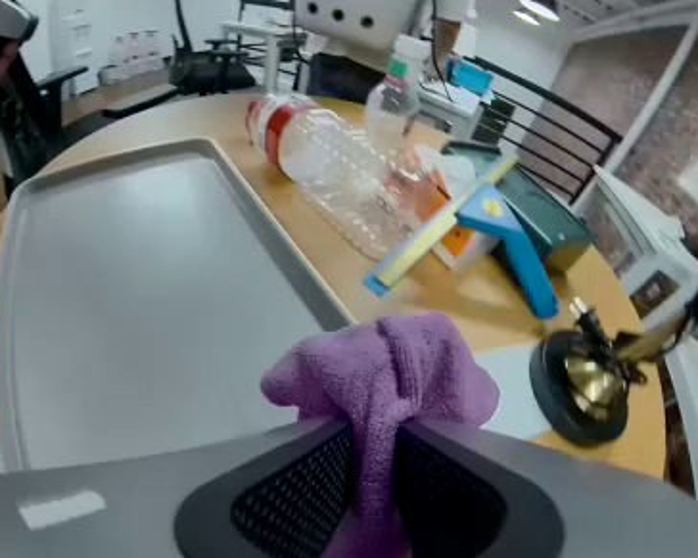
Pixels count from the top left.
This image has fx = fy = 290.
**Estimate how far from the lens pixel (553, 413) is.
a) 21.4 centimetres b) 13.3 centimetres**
a

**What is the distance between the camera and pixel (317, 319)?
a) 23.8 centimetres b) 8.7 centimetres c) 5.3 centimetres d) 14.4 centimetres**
a

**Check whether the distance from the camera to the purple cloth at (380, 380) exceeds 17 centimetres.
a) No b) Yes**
a

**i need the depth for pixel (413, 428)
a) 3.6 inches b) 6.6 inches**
a

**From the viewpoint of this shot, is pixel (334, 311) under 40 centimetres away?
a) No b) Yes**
b

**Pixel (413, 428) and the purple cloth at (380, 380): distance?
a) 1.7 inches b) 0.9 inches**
b

